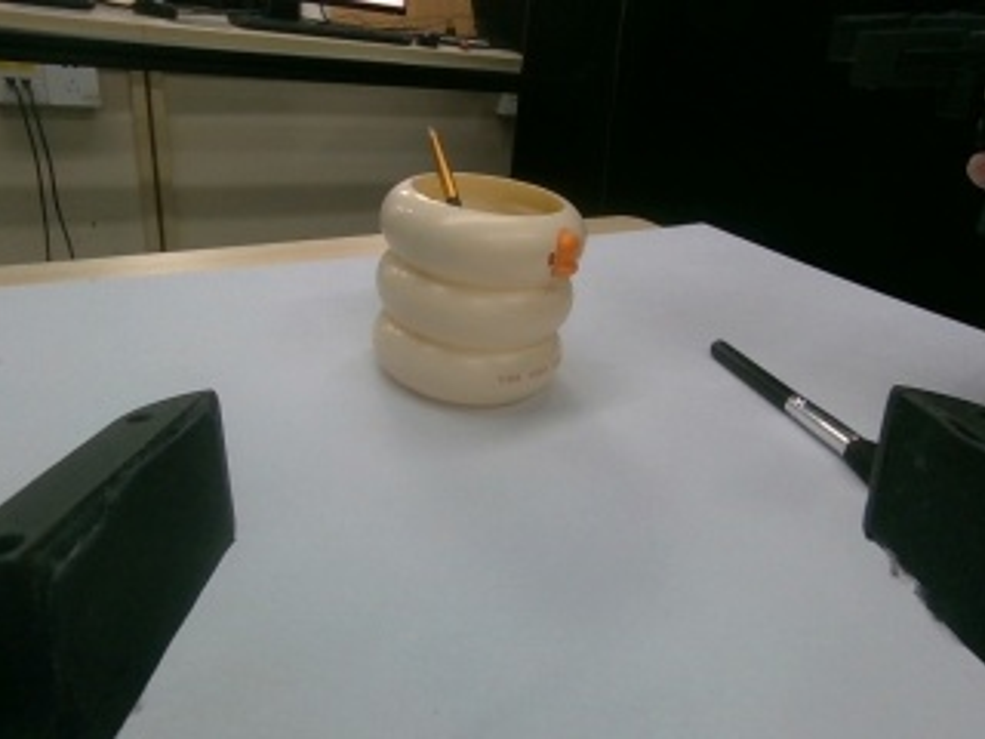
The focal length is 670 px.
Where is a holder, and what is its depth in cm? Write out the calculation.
Pixel: (475, 294)
Edge pixels: (380, 283), (570, 297)
Size in pixels = sqrt((570 - 380)**2 + (297 - 283)**2) = 191 px
Real size ~ 9.4 cm
Distance from the camera = focal length * real size / size in pixels = 670 * 9.4 / 191 = 33.0 cm
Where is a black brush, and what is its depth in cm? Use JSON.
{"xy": [789, 404], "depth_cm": 37.2}
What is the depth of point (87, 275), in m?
0.47
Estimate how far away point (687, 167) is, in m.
1.38
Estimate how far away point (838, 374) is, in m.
0.43
